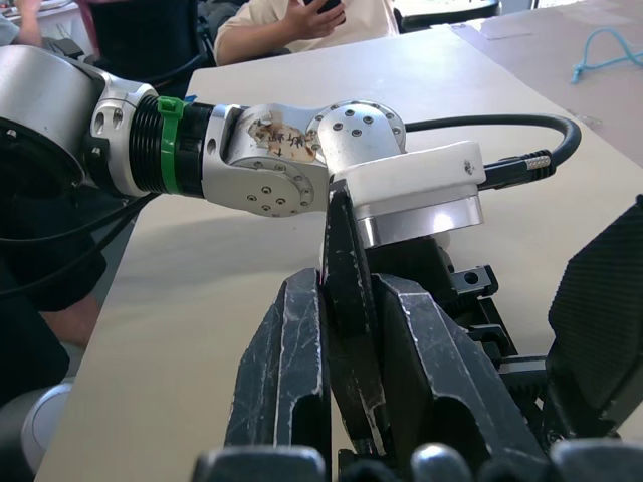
Q1. Where along the depth axis is the person at (301, 19), counting from the camera?
(A) 88.9 cm (B) 41.1 cm
A1. (A) 88.9 cm

Q2. is the spot at pixel (124, 322) more distant from the lens than the spot at pixel (214, 442)
(A) No (B) Yes
A2. (B) Yes

Q3. Is it the case that the spot at pixel (254, 282) lies farther from the camera than the spot at pixel (372, 132)?
(A) No (B) Yes
A3. (B) Yes

Q4. How far does the camera sit from the spot at pixel (280, 15)?
(A) 166.4 cm (B) 279.5 cm (C) 99.1 cm
A4. (C) 99.1 cm

Q5. Checking: how far is the spot at pixel (592, 78) from my camera right now?
(A) 39.3 cm (B) 80.2 cm (C) 19.3 cm (D) 9.5 cm
A5. (A) 39.3 cm

Q6. What's the distance from my viewpoint to the spot at pixel (52, 170)?
(A) 47.3 cm (B) 31.1 cm (C) 71.9 cm (D) 20.5 cm
A6. (D) 20.5 cm

